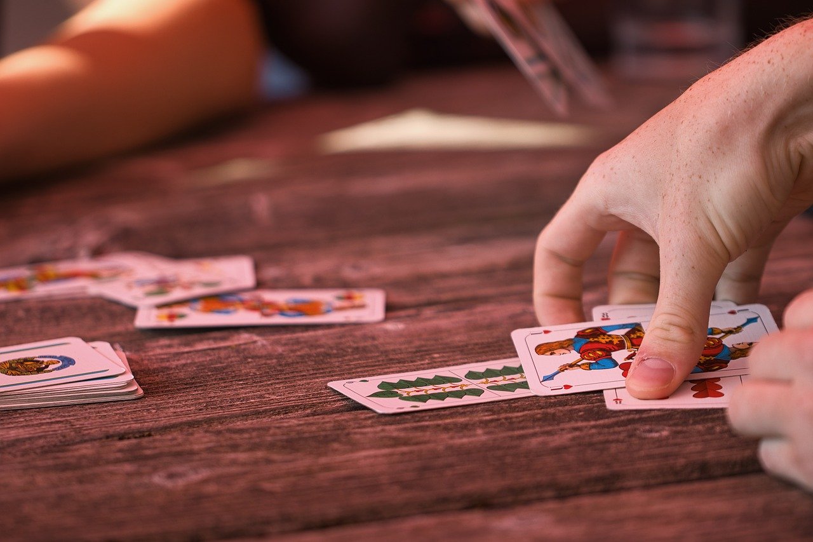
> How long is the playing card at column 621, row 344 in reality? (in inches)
4 inches
